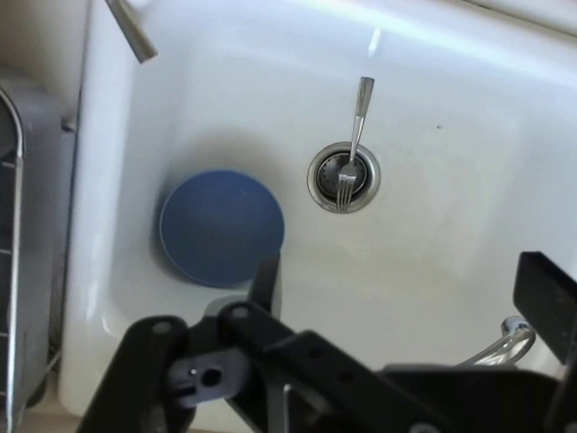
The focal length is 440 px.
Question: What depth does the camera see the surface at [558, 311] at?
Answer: 12.7 centimeters from the camera.

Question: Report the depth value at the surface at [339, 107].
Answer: It's about 63.6 centimeters away.

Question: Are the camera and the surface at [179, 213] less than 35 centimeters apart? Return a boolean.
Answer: False

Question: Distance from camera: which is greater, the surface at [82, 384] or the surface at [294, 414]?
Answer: The surface at [82, 384] is further.

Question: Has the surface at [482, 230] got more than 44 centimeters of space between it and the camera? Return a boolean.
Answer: True

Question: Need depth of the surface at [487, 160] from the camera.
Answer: About 66.1 centimeters.

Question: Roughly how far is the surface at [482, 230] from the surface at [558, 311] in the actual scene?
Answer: Roughly 61.4 centimeters in a straight line.

